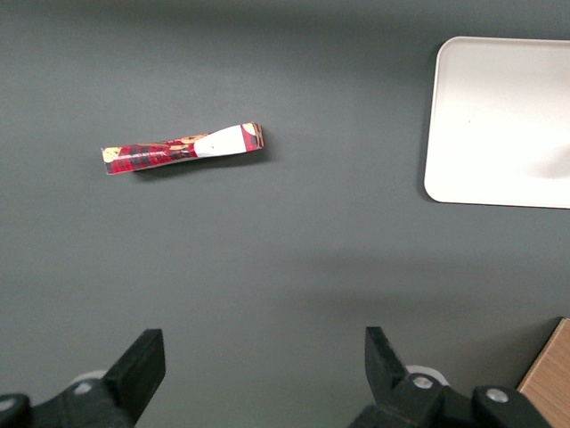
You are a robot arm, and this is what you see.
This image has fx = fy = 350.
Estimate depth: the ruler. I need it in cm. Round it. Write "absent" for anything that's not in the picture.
absent
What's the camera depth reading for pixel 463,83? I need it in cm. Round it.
It's about 57cm away.
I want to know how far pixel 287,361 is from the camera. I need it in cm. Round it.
The camera is 64cm from pixel 287,361.
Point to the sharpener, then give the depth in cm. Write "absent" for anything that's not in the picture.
absent
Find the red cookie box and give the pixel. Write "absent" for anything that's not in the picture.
183,148
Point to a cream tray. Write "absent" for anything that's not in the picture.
499,125
